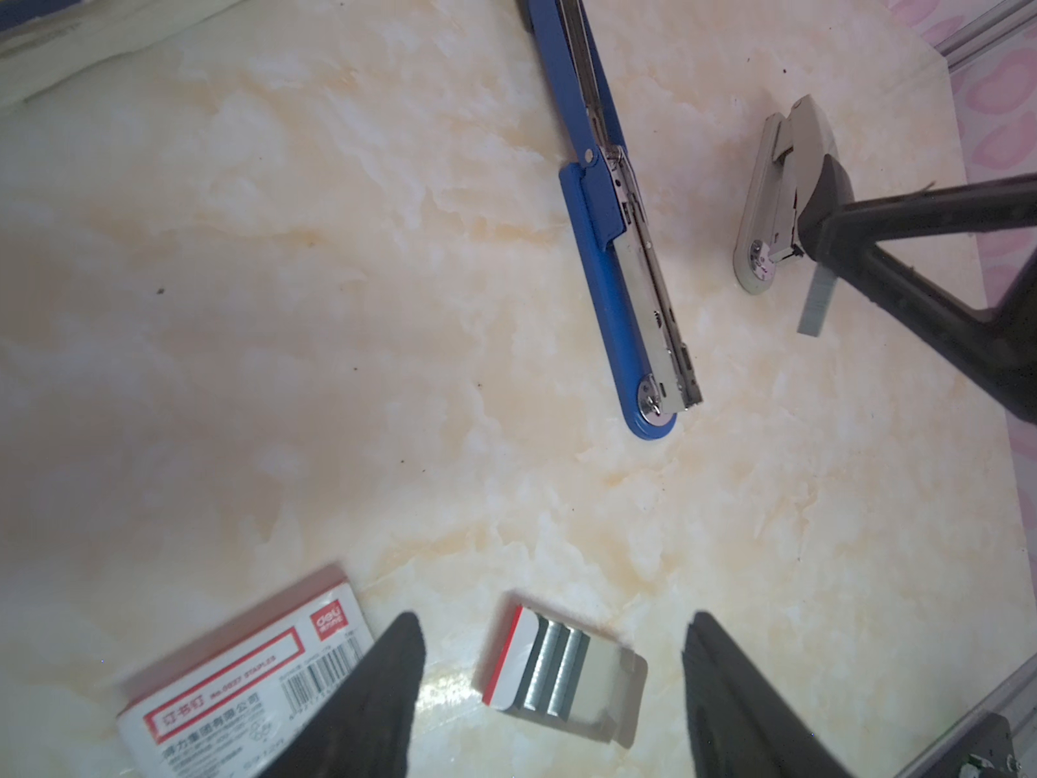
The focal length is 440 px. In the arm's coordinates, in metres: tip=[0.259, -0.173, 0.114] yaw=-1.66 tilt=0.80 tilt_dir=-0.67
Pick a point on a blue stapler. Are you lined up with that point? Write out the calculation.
Blue stapler: at (652, 368)
Going straight down, the gripper lands at: (421, 557)
Offset right in the picture ~ 0.117 m
Offset up in the picture ~ 0.086 m
Picture right, in the arm's axes = (cos(yaw), sin(yaw)) = (cos(-1.66), sin(-1.66)) = (-0.089, -0.996)
Picture up, in the arm's axes = (-sin(yaw), cos(yaw)) = (0.996, -0.089)
Move = offset right * picture right + offset up * picture up = 0.117 * (-0.089, -0.996) + 0.086 * (0.996, -0.089) = (0.075, -0.124) m
Goal = tip + move = (0.259, -0.173) + (0.075, -0.124) = (0.334, -0.297) m
Length of the move = sqrt(0.075**2 + (-0.124)**2) = 0.145 m
Lined up (within 0.02 m)? 0.145 >= 0.02, so no
